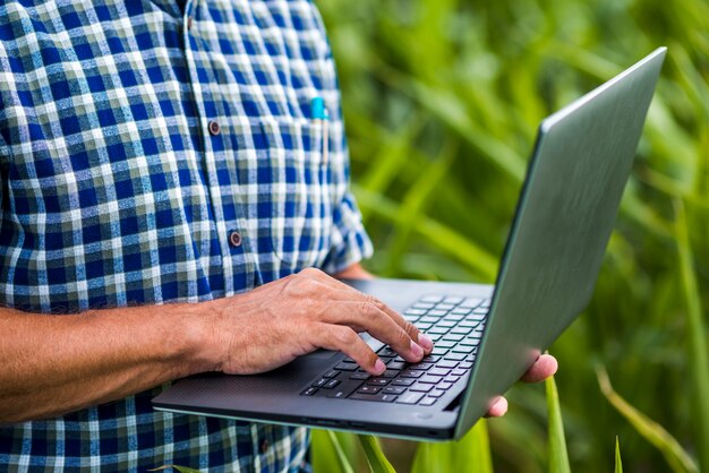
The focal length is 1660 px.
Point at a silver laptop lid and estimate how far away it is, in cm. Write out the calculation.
Position in the image: (561, 228)
Edge pixels: (459, 435), (659, 48)
Size in the image = √((659 - 459)² + (435 - 48)²) = 436 px
Actual size ≈ 30.4 cm
Distance = focal length × actual size / size in the image = 1660 × 30.4 / 436 = 115.7 cm
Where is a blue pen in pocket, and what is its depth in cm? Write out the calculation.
Position in the image: (322, 122)
Edge pixels: (316, 97), (326, 164)
Size in the image = √((326 - 316)² + (164 - 97)²) = 68 px
Actual size ≈ 6.1 cm
Distance = focal length × actual size / size in the image = 1660 × 6.1 / 68 = 148.9 cm
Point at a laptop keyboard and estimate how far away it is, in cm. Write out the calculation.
Position in the image: (423, 375)
Edge pixels: (302, 395), (488, 307)
Size in the image = √((488 - 302)² + (395 - 307)²) = 206 px
Actual size ≈ 15.7 cm
Distance = focal length × actual size / size in the image = 1660 × 15.7 / 206 = 126.5 cm
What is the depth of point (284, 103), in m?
1.462
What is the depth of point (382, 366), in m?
1.245
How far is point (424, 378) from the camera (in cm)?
123.6
